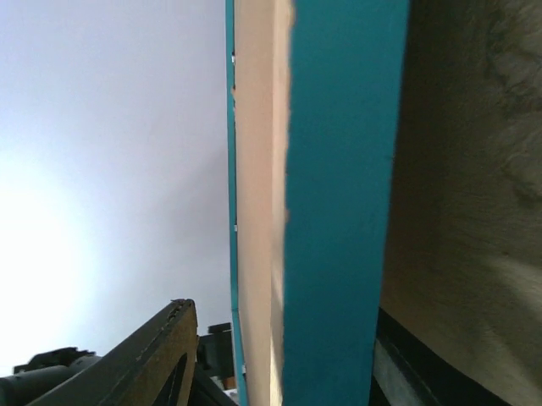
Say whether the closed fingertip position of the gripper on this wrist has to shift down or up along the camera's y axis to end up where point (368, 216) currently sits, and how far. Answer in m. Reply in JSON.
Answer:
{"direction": "up", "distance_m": 0.030}

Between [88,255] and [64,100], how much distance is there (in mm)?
368

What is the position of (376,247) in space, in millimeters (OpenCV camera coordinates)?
(20, 9, 64)

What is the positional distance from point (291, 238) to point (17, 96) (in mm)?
839

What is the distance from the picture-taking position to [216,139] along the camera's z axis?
0.771 m

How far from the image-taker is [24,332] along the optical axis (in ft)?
2.746

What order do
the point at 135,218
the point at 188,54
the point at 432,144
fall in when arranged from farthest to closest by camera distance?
the point at 135,218
the point at 188,54
the point at 432,144

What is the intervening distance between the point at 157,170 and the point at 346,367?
766 mm

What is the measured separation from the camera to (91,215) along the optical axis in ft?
2.560

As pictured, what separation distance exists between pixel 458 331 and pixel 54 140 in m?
0.829

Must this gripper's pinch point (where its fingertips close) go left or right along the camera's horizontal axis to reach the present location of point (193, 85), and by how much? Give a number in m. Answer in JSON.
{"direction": "left", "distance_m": 0.171}

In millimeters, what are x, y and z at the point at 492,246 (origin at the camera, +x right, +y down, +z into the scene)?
(53, 11, 79)

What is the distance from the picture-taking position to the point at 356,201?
6.1cm

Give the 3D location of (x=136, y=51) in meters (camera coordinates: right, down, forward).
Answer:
(-0.280, -0.313, 0.685)

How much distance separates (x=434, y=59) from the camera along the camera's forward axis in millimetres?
89

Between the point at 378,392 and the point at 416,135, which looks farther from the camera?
the point at 416,135

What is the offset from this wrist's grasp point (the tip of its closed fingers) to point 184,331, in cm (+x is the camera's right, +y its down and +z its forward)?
(-2.2, -0.1, -1.5)

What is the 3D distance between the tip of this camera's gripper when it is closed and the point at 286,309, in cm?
3.3

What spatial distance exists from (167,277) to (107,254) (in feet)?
0.521

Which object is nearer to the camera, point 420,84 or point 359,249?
point 359,249

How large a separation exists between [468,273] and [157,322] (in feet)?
0.264

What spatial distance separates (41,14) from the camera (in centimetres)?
63.6

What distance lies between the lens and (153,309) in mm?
894

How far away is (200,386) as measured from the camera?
295 mm

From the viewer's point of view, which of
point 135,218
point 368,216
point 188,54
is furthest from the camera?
point 135,218

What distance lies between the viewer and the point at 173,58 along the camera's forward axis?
70.0cm
